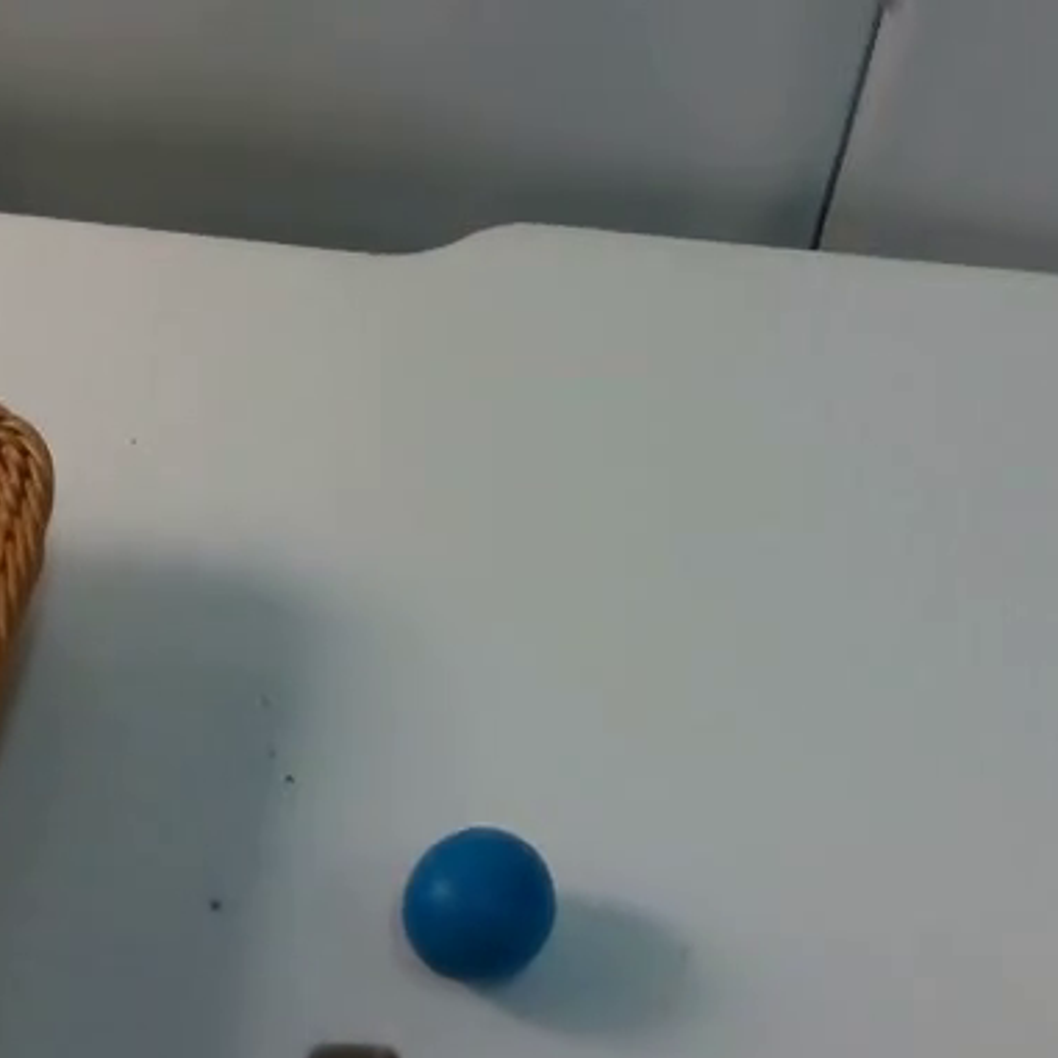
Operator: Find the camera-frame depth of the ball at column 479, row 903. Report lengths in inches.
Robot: approximately 18.1 in
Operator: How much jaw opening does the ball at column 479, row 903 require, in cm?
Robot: approximately 4.2 cm
